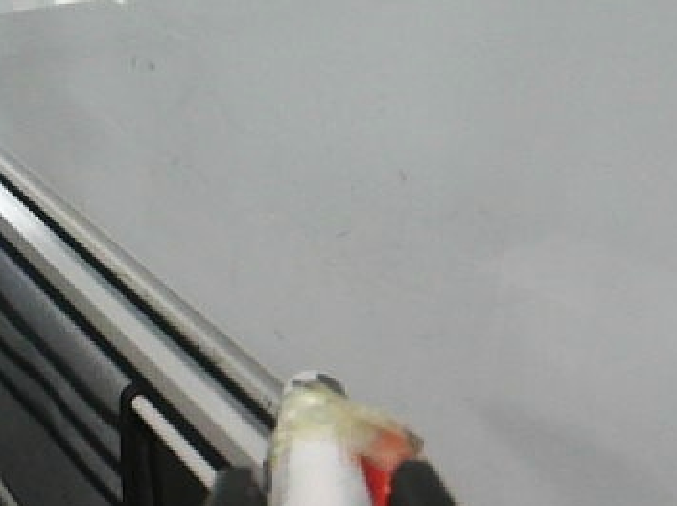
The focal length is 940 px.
### Give the depth of the point at x=507, y=374 relative to the camera. (in inches)
12.1 inches

### Between the point at x=606, y=409 and the point at x=367, y=106, how far is it (inches)?
5.1 inches

### distance camera the point at x=321, y=175
(in inches)
14.1 inches

### distance camera the point at x=367, y=106
(in inches)
12.9 inches

### what depth is the point at x=208, y=69 at
(in inches)
15.9 inches

